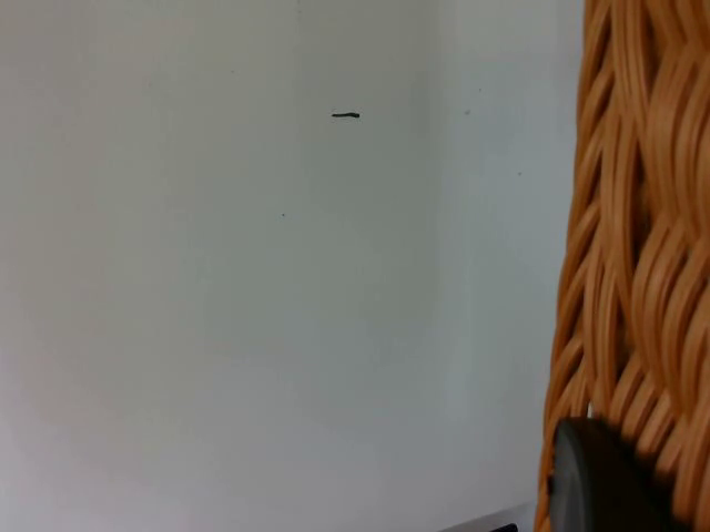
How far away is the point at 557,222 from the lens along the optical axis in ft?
1.30

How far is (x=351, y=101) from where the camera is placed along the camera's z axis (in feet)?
1.10

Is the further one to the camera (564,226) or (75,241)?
(564,226)

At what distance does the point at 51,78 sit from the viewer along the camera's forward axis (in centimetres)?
28.5

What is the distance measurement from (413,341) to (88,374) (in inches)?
6.51

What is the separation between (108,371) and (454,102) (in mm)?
218

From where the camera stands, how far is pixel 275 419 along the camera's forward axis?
13.81 inches

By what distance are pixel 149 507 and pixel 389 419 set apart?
13.1cm

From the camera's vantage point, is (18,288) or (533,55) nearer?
(18,288)

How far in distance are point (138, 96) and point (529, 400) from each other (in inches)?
10.85

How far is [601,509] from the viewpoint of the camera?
0.306 feet

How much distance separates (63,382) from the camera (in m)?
0.31

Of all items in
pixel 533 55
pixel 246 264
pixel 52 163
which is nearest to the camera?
pixel 52 163

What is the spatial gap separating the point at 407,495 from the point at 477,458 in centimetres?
4.8

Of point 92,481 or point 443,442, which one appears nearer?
point 92,481

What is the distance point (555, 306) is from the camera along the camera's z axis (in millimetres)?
406

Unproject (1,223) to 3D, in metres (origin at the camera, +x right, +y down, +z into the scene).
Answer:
(-0.150, -0.023, 0.288)

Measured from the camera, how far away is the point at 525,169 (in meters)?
0.38

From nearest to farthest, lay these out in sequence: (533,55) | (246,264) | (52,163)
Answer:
1. (52,163)
2. (246,264)
3. (533,55)

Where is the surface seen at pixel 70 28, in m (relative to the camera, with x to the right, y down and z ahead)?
(-0.120, -0.104, 0.285)

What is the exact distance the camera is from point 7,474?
30.6 cm

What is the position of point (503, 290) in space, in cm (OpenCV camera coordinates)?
(8.2, 0.7, 39.1)

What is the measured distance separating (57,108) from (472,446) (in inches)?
11.08
